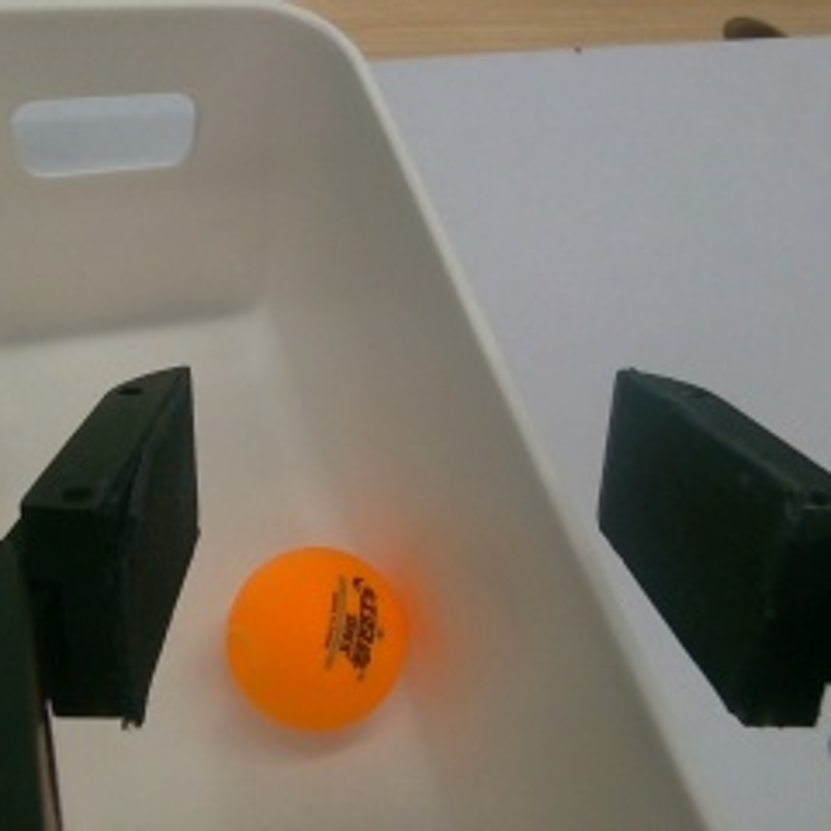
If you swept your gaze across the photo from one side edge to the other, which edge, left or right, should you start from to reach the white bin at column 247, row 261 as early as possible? left
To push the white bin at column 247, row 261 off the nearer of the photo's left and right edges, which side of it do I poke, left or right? right
